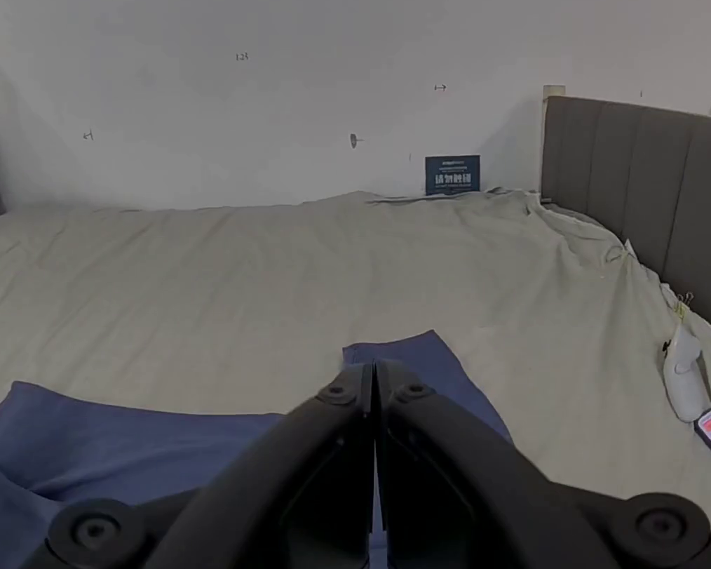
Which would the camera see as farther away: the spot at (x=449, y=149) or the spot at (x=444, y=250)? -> The spot at (x=449, y=149).
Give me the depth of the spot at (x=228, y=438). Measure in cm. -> 41.1 centimetres.
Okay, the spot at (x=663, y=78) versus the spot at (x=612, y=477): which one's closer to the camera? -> The spot at (x=612, y=477).
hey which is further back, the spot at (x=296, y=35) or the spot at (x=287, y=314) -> The spot at (x=296, y=35).
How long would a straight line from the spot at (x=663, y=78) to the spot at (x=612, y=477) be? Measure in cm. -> 138.7 centimetres.
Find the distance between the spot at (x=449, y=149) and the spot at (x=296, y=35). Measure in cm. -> 58.9 centimetres.
